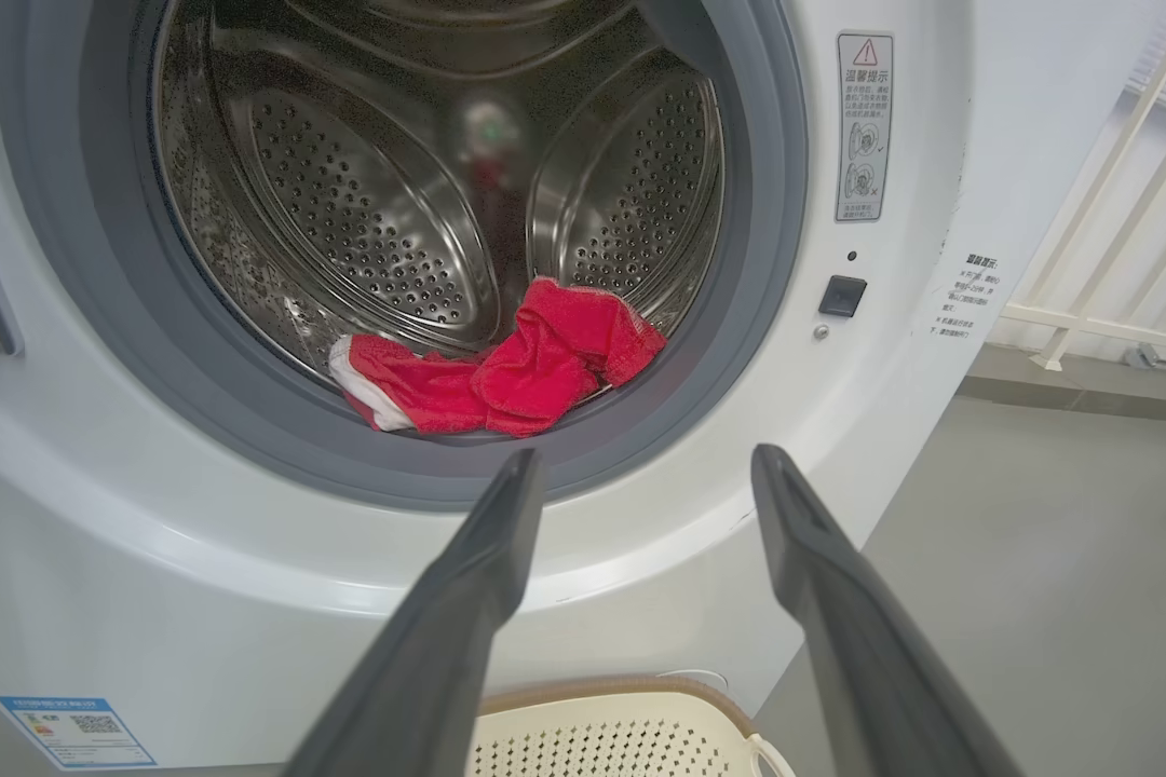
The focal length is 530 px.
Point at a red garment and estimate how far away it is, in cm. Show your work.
Pixel: (582, 338)
Opposite edges: (360, 411), (646, 322)
Size in pixels = √((646 − 360)² + (411 − 322)²) = 300 px
Physical size ≈ 18.5 cm
Depth = focal length × physical size / size in pixels = 530 × 18.5 / 300 = 32.7 cm
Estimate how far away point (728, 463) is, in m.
0.333
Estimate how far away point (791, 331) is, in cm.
28.8
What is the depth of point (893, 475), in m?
0.342
